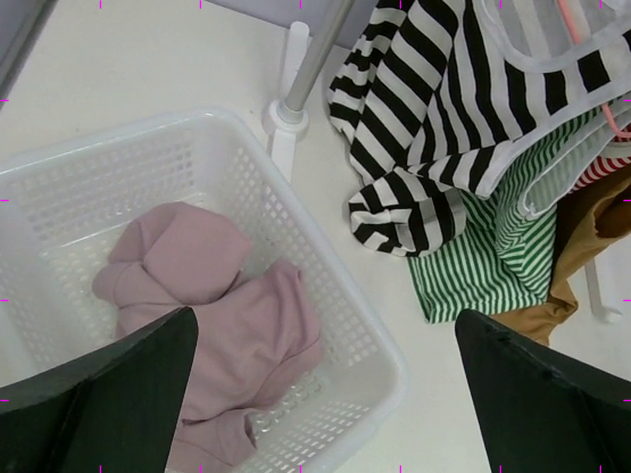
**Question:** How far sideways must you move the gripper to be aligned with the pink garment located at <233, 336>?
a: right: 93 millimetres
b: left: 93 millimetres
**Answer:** b

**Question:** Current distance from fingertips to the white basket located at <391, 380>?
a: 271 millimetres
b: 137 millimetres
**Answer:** a

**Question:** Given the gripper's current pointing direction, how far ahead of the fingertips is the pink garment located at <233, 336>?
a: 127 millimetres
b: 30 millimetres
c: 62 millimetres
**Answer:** a

